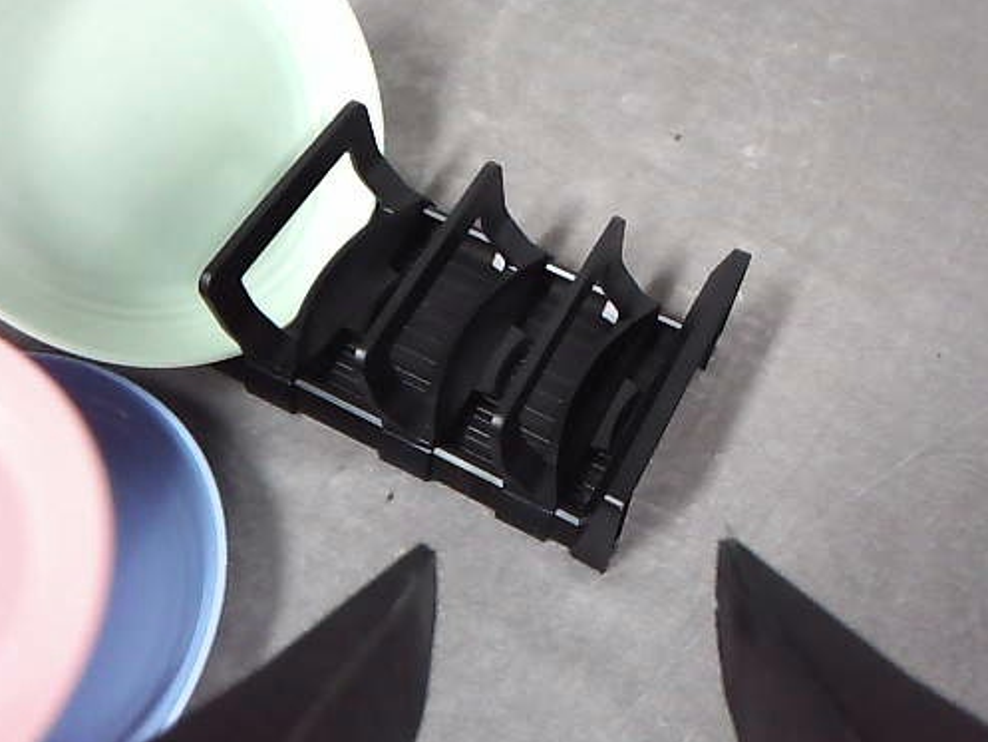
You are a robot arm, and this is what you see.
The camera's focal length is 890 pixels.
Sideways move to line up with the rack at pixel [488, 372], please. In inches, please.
1.5 inches to the left

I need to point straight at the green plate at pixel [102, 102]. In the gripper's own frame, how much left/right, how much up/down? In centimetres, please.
18.4 centimetres to the left / 3.8 centimetres up

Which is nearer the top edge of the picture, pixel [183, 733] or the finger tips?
the finger tips

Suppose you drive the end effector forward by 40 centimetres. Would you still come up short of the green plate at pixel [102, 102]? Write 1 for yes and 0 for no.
0

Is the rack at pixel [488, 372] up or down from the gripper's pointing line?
down

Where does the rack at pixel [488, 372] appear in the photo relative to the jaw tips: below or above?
above

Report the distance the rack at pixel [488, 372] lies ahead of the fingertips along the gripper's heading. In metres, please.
0.256 metres

